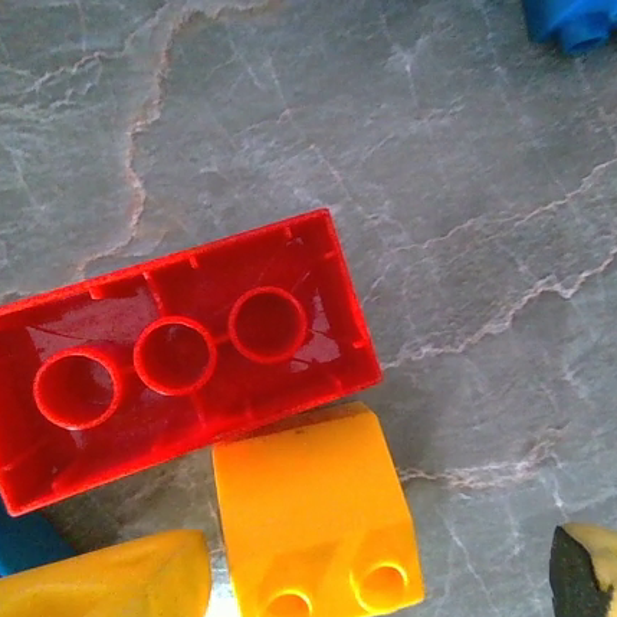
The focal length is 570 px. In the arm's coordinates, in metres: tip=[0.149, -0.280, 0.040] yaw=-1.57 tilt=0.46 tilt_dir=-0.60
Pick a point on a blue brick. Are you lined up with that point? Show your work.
Blue brick: pixel (581, 25)
Going straight down, the gripper lands at: (375, 555)
Offset right in the image ≈ 0.050 m
Offset up in the image ≈ 0.098 m
Image right, in the arm's axes = (cos(yaw), sin(yaw)) = (cos(-1.57), sin(-1.57)) = (0.001, -1.000)
Image up, in the arm's axes = (-sin(yaw), cos(yaw)) = (1.000, 0.001)
Move = offset right × image right + offset up × image up = 0.050 × (0.001, -1.000) + 0.098 × (1.000, 0.001) = (0.098, -0.050) m
Target = tip + move = (0.149, -0.280) + (0.098, -0.050) = (0.247, -0.330) m
Distance to move = √(0.098² + (-0.050)²) = 0.110 m
Lined up (within 0.02 m)? 0.110 ≥ 0.02, so no
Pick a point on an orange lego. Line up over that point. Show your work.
Orange lego: pixel (315, 517)
Going straight down, the gripper lands at: (375, 555)
Offset right in the image ≈ -0.009 m
Offset up in the image ≈ 0.006 m
Image right, in the arm's axes = (cos(yaw), sin(yaw)) = (cos(-1.57), sin(-1.57)) = (0.001, -1.000)
Image up, in the arm's axes = (-sin(yaw), cos(yaw)) = (1.000, 0.001)
Move = offset right × image right + offset up × image up = -0.009 × (0.001, -1.000) + 0.006 × (1.000, 0.001) = (0.006, 0.009) m
Target = tip + move = (0.149, -0.280) + (0.006, 0.009) = (0.155, -0.271) m
Distance to move = √(0.006² + 0.009²) = 0.011 m
Lined up before the move (within 0.02 m)? 0.011 < 0.02, so yes
